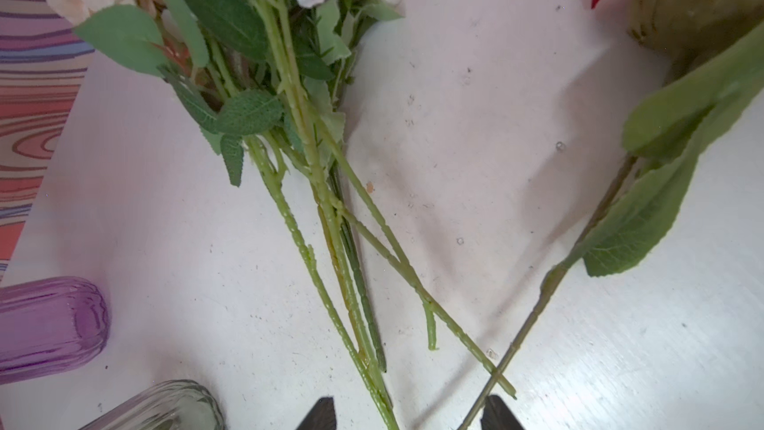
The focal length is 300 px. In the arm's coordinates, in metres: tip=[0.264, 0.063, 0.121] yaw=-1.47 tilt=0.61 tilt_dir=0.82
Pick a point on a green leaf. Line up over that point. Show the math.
Green leaf: pixel (119, 29)
Going straight down, the gripper lands at: (463, 337)
Error right in the picture ≈ -0.183 m
Error up in the picture ≈ 0.164 m
Picture right, in the arm's axes = (cos(yaw), sin(yaw)) = (cos(-1.47), sin(-1.47)) = (0.101, -0.995)
Picture up, in the arm's axes = (-sin(yaw), cos(yaw)) = (0.995, 0.101)
Move = error right × picture right + error up × picture up = -0.183 × (0.101, -0.995) + 0.164 × (0.995, 0.101) = (0.145, 0.199) m
Goal = tip + move = (0.264, 0.063) + (0.145, 0.199) = (0.409, 0.262) m
Distance to move = √(0.145² + 0.199²) = 0.246 m
Lined up already (within 0.02 m)? 0.246 ≥ 0.02, so no
